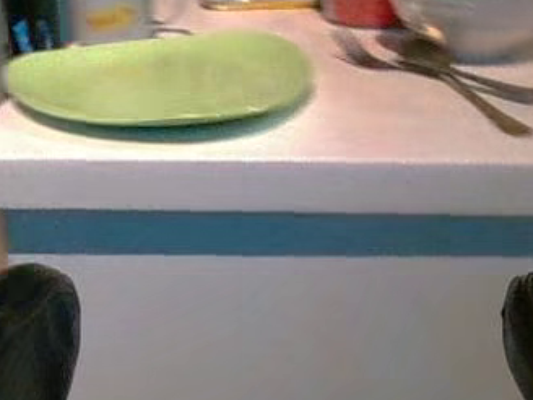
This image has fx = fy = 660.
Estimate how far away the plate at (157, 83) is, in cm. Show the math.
Physical span ≈ 21.4 cm
Endpoints: (15, 98), (311, 67)
Span in pixels = √((311 - 15)² + (98 - 67)²) = 298 px
Depth = focal length × physical span / span in pixels = 660 × 21.4 / 298 = 47.4 cm
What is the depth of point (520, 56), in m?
0.542
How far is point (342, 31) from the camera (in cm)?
64.8
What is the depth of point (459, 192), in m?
0.375
